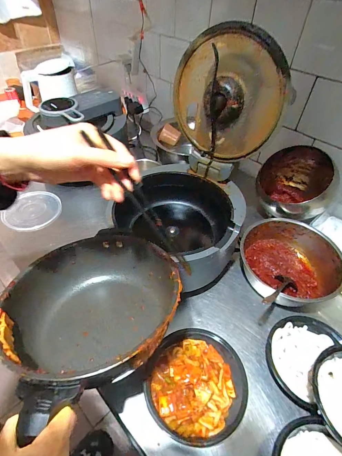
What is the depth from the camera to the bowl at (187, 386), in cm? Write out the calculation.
Edge pixels: (196, 328), (196, 447)
Physical size across the view ≈ 21.4 cm
Size in pixels = 447 − 328 = 119 px
Focal length ≈ 260 px
Distance = focal length × physical size / size in pixels = 260 × 21.4 / 119 = 46.8 cm
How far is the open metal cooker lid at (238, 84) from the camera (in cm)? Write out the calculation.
Edge pixels: (232, 21), (232, 162)
Physical size across the view ≈ 31.3 cm
Size in pixels = 162 − 21 = 141 px
Distance = focal length × physical size / size in pixels = 260 × 31.3 / 141 = 57.7 cm
